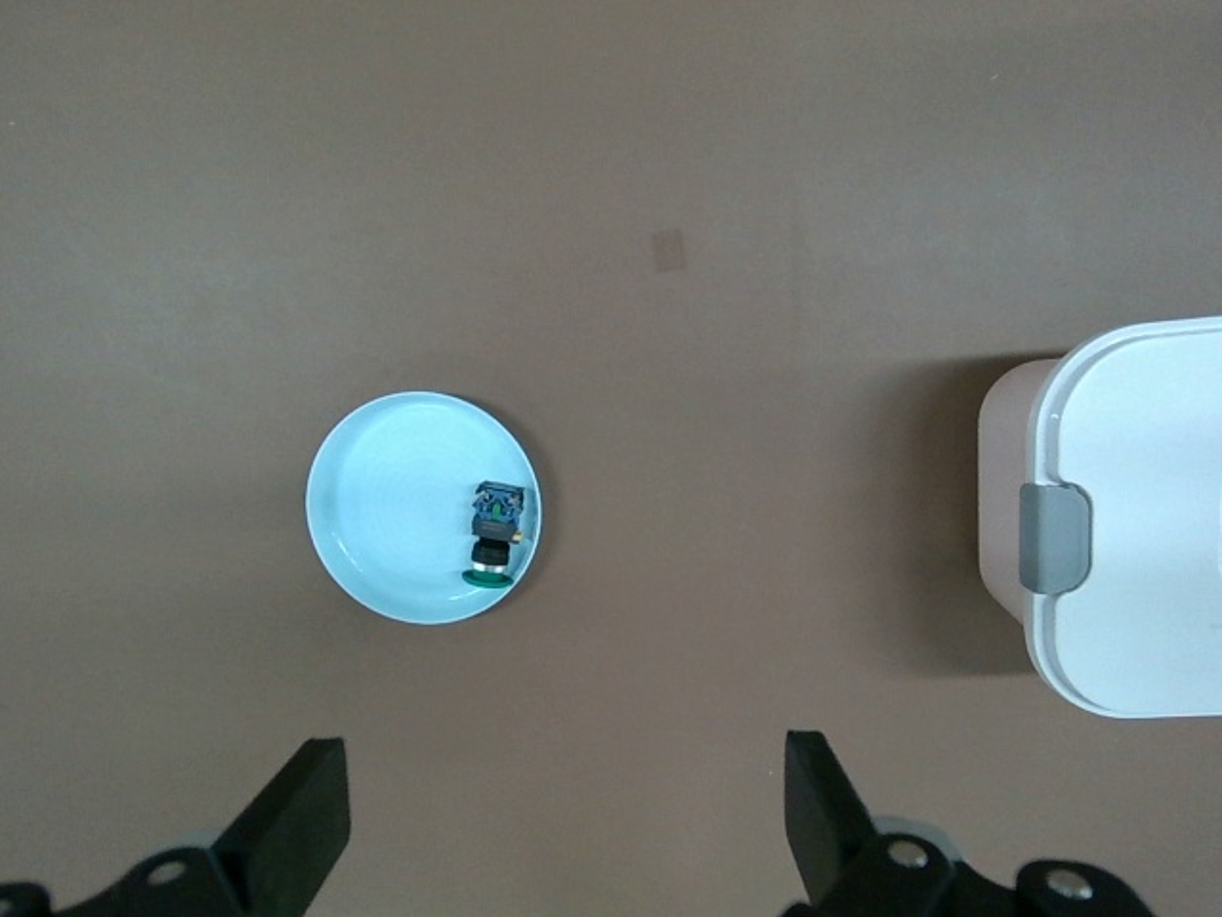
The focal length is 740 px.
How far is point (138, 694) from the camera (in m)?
0.623
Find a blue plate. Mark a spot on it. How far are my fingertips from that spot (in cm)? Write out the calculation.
Where the fingertips would meet: at (570, 746), depth ≈ 16.4 cm
Blue plate: at (396, 472), depth ≈ 58.5 cm
Ahead = object depth - fingertip depth = 58.5 - 16.4 = 42.1 cm
Right of the fingertips ≈ -16.4 cm
Down from the fingertips ≈ -5.8 cm
Total distance = √(ahead² + right² + down²) = √(42.1² + (-16.4)² + (-5.8)²) = 45.6 cm
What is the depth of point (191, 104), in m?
0.552
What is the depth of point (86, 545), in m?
0.605
